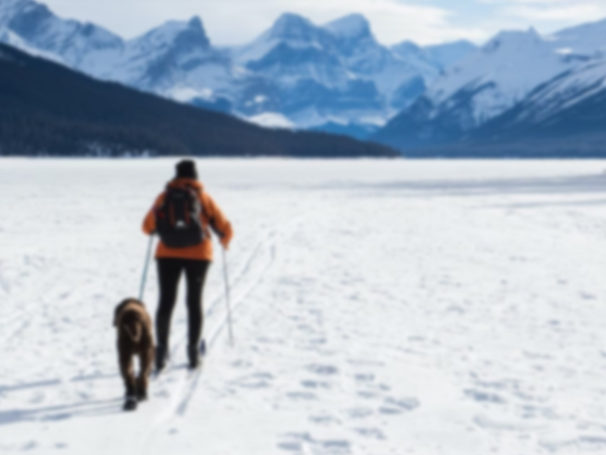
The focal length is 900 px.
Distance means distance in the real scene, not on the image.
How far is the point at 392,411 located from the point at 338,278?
25.2 ft

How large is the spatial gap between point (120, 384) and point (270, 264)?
8.90 metres

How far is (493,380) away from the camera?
26.5 ft

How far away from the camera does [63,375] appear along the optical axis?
26.1 ft

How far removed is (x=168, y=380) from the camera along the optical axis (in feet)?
25.9

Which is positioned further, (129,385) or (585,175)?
(585,175)

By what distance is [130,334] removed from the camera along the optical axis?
6.64 metres

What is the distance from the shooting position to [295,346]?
30.9 ft

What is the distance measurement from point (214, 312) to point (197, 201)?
12.9 feet

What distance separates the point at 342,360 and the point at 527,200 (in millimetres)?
29841

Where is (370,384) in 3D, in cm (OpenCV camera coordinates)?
(57, 135, 784)

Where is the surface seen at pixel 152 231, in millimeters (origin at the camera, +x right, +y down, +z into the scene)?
(-1315, 30, 7797)

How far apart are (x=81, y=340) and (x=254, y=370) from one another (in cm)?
234

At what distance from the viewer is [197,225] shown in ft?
25.1

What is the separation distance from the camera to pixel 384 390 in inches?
303

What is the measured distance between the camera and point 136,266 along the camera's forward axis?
1627 cm

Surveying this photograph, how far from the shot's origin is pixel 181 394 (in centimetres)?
740

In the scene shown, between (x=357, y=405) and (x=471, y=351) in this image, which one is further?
(x=471, y=351)

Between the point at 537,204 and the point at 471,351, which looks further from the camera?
the point at 537,204

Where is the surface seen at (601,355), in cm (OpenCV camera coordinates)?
(288, 125, 908)

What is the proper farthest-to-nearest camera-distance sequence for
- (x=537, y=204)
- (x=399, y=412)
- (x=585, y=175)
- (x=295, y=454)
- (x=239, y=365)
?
(x=585, y=175)
(x=537, y=204)
(x=239, y=365)
(x=399, y=412)
(x=295, y=454)

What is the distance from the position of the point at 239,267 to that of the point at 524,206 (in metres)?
19.2

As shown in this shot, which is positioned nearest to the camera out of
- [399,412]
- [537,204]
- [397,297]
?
[399,412]
